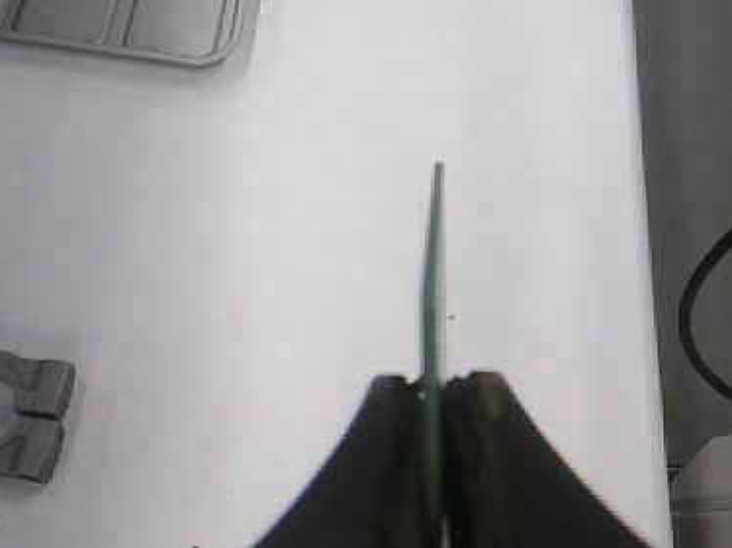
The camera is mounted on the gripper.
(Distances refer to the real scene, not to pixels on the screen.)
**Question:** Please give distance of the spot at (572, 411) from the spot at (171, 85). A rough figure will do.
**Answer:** Just about 208 mm.

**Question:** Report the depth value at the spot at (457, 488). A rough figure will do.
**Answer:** Roughly 102 mm from the viewpoint.

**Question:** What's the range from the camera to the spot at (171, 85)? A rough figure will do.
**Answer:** It's about 400 mm away.

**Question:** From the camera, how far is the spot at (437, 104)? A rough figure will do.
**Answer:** I'd say 410 mm.

